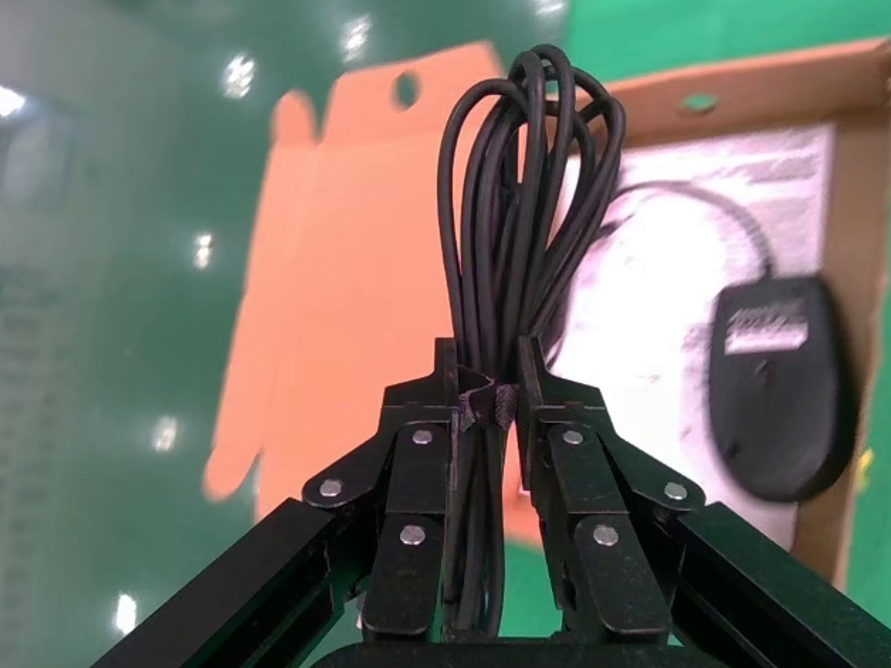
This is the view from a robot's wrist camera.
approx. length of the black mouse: 99 millimeters
